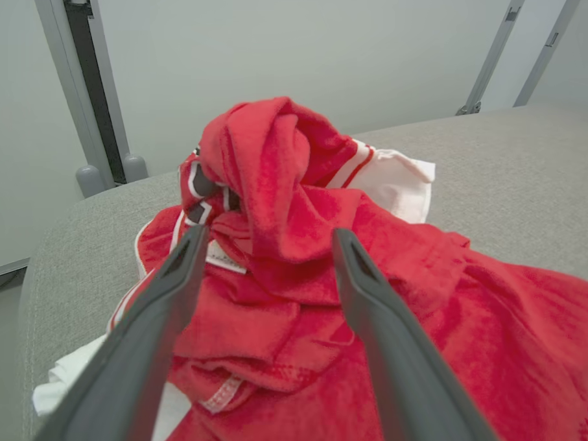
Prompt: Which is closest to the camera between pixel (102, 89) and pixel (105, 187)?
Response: pixel (102, 89)

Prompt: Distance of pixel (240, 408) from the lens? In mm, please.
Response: ~126 mm

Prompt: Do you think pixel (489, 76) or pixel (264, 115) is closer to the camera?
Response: pixel (264, 115)

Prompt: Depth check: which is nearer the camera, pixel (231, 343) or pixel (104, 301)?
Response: pixel (231, 343)

